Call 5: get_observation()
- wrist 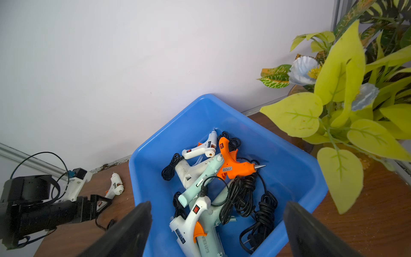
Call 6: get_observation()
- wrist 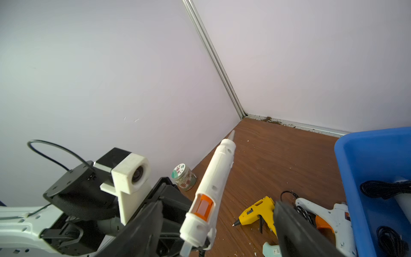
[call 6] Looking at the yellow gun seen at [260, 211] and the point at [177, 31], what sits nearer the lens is the yellow gun seen at [260, 211].
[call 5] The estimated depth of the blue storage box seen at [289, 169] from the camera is eleven inches.
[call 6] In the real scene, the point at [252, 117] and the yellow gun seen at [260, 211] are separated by twenty-one inches, point to point.
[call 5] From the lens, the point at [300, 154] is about nine inches away.
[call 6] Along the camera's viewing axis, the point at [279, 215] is three inches out.
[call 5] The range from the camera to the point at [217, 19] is thirteen inches.
